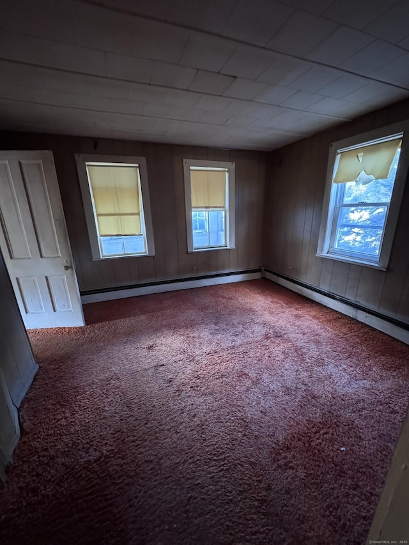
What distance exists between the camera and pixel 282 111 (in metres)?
2.28

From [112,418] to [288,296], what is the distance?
2.95 metres

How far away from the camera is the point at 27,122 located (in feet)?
7.98

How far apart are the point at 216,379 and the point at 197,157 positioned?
3294mm

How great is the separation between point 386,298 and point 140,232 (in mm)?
3478

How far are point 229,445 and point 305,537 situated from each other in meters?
0.50

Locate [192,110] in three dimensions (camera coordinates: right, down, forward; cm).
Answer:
(-13, -170, 221)

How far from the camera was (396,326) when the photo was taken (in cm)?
234

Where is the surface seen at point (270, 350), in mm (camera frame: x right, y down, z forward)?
(692, 823, 2234)

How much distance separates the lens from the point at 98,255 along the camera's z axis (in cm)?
337

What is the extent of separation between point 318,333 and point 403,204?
5.29 feet

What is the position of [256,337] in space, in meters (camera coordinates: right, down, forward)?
(0.61, 0.75, 2.47)

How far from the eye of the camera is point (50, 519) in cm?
103

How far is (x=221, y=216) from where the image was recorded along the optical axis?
394 cm

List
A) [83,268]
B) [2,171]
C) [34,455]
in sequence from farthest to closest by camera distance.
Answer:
[83,268] > [2,171] > [34,455]

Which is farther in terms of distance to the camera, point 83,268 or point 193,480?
point 83,268

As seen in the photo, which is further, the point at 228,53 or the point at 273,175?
the point at 273,175

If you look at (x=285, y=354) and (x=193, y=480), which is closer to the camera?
(x=193, y=480)

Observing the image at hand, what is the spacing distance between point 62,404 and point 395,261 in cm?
346

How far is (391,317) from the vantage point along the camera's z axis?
7.82 ft

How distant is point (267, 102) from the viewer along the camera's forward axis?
2086 mm

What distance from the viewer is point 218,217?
3926 millimetres

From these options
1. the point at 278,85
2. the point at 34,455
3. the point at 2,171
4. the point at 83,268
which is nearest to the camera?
the point at 34,455
